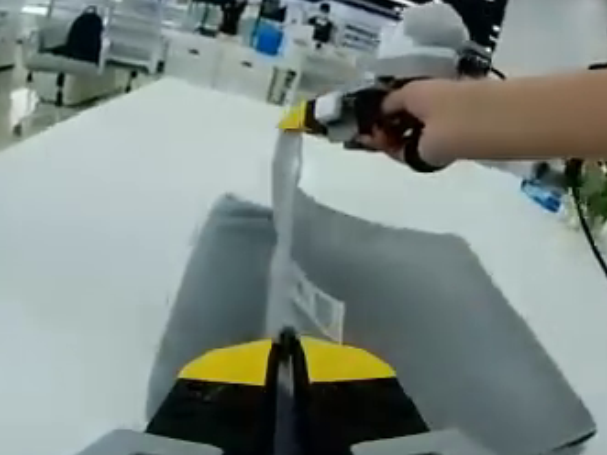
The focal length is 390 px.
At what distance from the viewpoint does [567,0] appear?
253.2 cm

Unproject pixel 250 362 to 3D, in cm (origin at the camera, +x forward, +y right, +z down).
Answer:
(10.0, -1.4, 3.7)

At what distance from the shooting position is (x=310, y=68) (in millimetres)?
2721

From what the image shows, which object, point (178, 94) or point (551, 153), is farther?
point (178, 94)

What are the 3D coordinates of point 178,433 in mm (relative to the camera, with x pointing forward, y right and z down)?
(69, -25, 43)

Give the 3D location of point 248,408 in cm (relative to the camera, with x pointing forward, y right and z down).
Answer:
(8.1, -1.2, 4.1)

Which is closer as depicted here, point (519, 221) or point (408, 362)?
point (408, 362)

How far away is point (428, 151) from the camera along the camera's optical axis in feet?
0.85

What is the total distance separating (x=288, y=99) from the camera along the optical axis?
2754 millimetres

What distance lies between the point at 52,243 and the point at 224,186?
25.8 cm

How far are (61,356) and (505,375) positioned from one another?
0.35 m

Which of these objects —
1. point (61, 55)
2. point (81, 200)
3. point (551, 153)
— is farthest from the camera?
point (61, 55)

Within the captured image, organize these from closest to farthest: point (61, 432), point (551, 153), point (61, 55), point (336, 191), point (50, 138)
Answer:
point (61, 432) → point (551, 153) → point (50, 138) → point (336, 191) → point (61, 55)

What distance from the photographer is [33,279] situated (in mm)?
243

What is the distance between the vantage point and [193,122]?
28.34 inches

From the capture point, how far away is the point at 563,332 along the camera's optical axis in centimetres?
38.9

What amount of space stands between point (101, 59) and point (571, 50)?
3.87 m

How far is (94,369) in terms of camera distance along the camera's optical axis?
20.5cm

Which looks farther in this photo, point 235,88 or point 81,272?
point 235,88

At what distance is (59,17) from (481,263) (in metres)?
2.95

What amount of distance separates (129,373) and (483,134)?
0.872 feet

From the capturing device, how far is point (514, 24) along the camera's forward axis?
3380mm

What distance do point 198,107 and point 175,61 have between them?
204.5 centimetres
